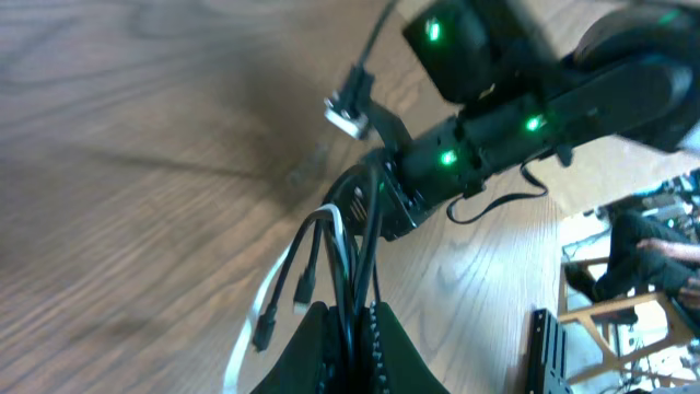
What's the camera depth reading for the point at (658, 199), in centimeters? Use a full sentence.
Answer: The distance from the camera to the point at (658, 199) is 202 cm.
How far does the camera sit from the point at (389, 84), in centimeters? Use a full sentence.
Answer: The image puts the point at (389, 84) at a depth of 61 cm.
What depth does the camera see the point at (302, 325) at, in centimeters? Use a full sentence.
Answer: The camera is separated from the point at (302, 325) by 8 cm.
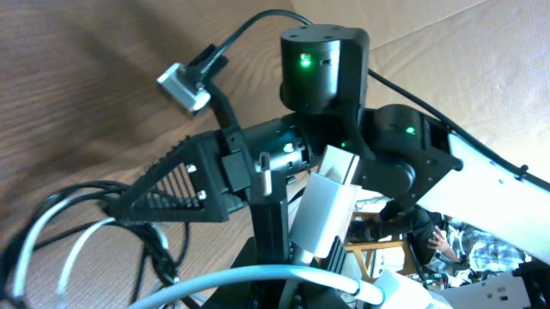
What's the camera depth reading for the point at (115, 112), in centimeters? Use a full sentence.
Answer: The distance from the camera to the point at (115, 112) is 31 cm.
How far does the camera sit from the point at (252, 257), in centimeters? Use a full sentence.
Answer: The image puts the point at (252, 257) at a depth of 8 cm.
What depth does the camera see the point at (159, 215) at, in centimeters? Use a full sentence.
Answer: The camera is separated from the point at (159, 215) by 21 cm.
